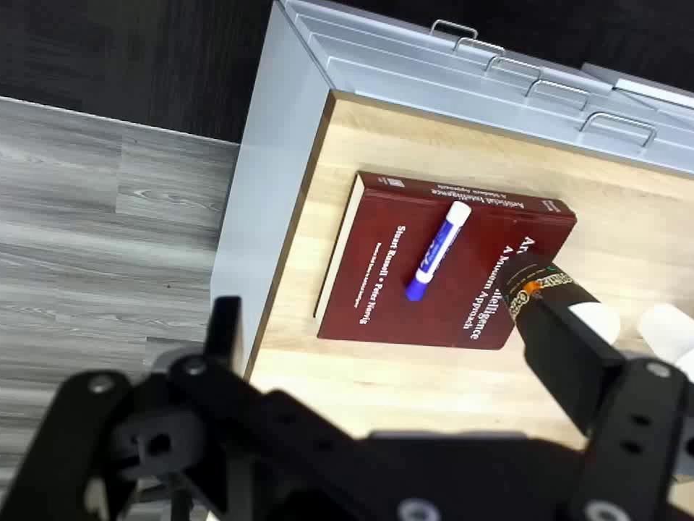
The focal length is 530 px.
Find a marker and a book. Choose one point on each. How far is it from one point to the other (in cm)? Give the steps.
Marker: pixel (459, 212), depth: about 51.9 cm
Book: pixel (397, 207), depth: about 52.5 cm
Offset in the image plane: about 5.9 cm
Depth offset = 52.5 - 51.9 = 0.6 cm
Distance = sqrt(offset in the image plane^2 + depth offset^2) = sqrt(5.9^2 + 0.6^2) = 5.9 cm
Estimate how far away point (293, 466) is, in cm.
8.1
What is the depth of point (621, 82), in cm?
118.6
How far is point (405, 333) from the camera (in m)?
0.629
